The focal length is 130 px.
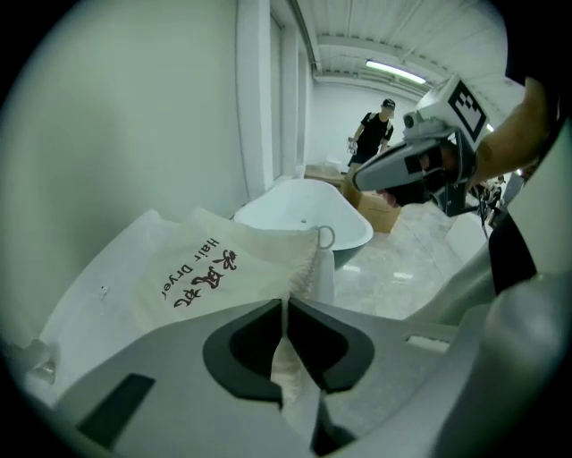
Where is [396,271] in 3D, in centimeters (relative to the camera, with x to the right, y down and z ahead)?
(113.8, 42.1, 111.5)

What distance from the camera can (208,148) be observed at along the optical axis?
2.003 feet

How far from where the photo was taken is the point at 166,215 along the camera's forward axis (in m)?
0.460

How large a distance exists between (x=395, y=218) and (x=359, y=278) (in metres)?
1.046

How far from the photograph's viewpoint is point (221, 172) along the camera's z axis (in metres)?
0.757

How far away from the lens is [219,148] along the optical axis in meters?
0.686

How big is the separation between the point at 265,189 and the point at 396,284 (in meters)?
1.480

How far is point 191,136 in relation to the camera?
0.483 metres

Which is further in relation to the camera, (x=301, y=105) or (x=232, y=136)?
(x=301, y=105)

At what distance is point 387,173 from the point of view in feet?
0.397

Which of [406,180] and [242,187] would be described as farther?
[242,187]

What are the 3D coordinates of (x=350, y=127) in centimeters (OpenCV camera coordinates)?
(178.5, -278.4, 291.3)

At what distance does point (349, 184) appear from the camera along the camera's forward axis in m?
1.759

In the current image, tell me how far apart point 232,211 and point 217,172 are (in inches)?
12.38

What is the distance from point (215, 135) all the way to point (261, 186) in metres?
0.523

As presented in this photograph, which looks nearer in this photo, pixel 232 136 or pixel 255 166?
pixel 232 136

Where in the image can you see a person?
(374, 134)

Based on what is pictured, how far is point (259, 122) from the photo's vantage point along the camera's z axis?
2.565ft
